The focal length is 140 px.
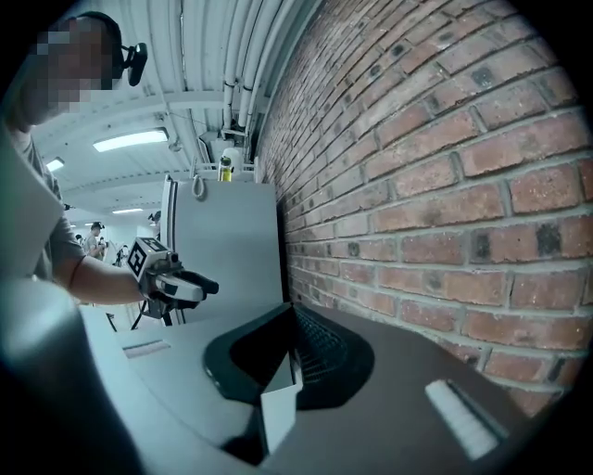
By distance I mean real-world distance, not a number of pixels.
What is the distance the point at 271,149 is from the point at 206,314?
1.212m

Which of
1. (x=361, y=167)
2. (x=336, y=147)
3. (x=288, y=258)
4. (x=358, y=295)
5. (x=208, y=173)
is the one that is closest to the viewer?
(x=361, y=167)

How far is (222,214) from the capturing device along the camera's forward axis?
1.968ft

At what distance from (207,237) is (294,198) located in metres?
0.444

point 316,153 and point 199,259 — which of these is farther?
point 199,259

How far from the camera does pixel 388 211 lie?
0.811 feet

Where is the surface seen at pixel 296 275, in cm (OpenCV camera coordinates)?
(0.1, 19.5, 68.8)

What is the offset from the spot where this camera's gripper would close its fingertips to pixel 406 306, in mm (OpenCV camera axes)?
(217, 82, 105)

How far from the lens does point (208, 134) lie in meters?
1.533

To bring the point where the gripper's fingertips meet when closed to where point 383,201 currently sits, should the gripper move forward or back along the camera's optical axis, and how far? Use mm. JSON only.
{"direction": "forward", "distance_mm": 151}

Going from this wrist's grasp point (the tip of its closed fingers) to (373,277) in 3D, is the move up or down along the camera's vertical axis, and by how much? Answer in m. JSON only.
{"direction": "down", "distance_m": 0.041}

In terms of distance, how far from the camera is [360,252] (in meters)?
0.321

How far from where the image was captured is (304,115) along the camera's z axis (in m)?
0.514

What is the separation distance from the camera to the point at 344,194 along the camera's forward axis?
1.189 ft

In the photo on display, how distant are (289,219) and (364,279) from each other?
515 millimetres

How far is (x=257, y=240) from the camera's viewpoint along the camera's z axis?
26.23 inches

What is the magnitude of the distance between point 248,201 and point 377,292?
63.7cm

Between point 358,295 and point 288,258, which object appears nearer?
point 358,295

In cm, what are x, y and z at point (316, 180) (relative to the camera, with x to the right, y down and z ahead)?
(7.1, -20.1, 48.1)

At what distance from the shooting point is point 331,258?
1.419 ft

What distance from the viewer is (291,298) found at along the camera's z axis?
0.778 m

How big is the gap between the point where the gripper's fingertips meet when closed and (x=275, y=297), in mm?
643

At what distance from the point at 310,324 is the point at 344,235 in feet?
1.064

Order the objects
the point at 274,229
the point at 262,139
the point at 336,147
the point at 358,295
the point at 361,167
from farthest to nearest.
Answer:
1. the point at 262,139
2. the point at 274,229
3. the point at 336,147
4. the point at 358,295
5. the point at 361,167

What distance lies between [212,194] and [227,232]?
19.3cm

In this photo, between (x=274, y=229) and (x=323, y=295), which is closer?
(x=323, y=295)

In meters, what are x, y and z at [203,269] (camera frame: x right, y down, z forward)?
(-0.413, 0.147, 0.545)
